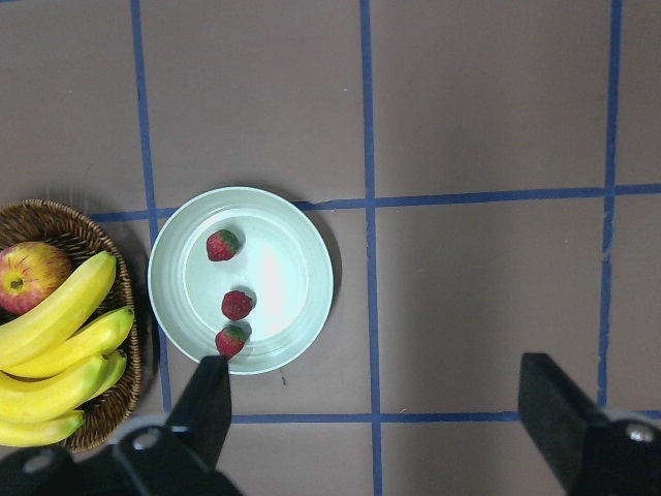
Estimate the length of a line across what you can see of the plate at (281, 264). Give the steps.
Real span ≈ 19.3 cm
Edges: (151, 250), (328, 308)
Apparent span = √((328 − 151)² + (308 − 250)²) = 186 px
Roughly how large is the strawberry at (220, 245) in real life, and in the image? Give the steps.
Real span ≈ 3.1 cm
Edges: (207, 245), (238, 245)
Apparent span = 238 − 207 = 31 px
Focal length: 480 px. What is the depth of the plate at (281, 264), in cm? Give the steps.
Distance from the camera = focal length × real span ÷ apparent span = 480 × 19.3 ÷ 186 = 49.8 cm
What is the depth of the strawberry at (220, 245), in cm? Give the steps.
Distance from the camera = focal length × real span ÷ apparent span = 480 × 3.1 ÷ 31 = 48.0 cm
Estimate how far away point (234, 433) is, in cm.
54.7
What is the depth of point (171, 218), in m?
0.493
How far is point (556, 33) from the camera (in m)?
0.460
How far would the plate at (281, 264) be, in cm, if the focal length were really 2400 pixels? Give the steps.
Distance from the camera = focal length × real span ÷ apparent span = 2400 × 19.3 ÷ 186 = 249.0 cm
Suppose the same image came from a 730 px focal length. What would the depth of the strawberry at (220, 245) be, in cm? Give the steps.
Distance from the camera = focal length × real span ÷ apparent span = 730 × 3.1 ÷ 31 = 73.0 cm
